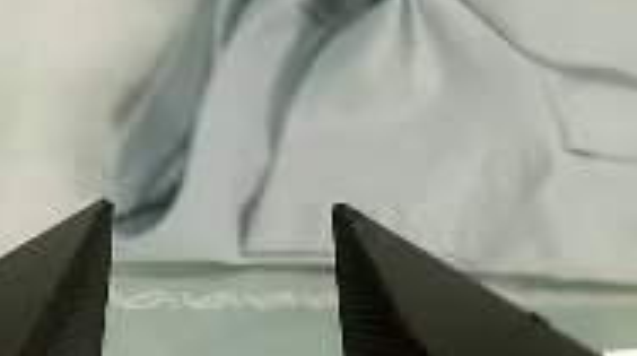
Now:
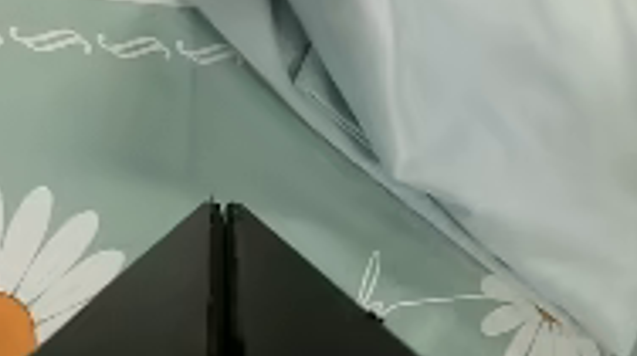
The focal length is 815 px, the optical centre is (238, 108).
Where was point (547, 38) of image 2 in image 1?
[612, 250]
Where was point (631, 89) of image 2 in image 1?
out of view
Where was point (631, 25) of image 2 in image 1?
out of view
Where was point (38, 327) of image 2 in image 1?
out of view
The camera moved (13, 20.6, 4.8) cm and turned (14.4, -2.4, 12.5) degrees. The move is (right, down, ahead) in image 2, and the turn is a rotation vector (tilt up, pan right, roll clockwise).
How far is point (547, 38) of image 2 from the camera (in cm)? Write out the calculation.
Same point in image 1: (612, 250)
Lens distortion: small
With the camera's turn undone = (612, 250) rotated by (-14.4, 2.4, -12.5) degrees = (729, 380)
Shift in y = 380 - 38 = 342 px
Pixels from centre = 380 - 108 = 272 px
Depth = (focal length * move down - pixels from centre * move ahead) / shift = (815 * 20.6 - 272 * 4.8) / 342 = (16789 - 1305.6) / 342 = 15483.4 / 342 = 45.3 cm
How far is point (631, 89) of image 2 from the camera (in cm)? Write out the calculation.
Same point in image 1: out of view, so can't triangulate
Estimated depth ~ 49.0 cm
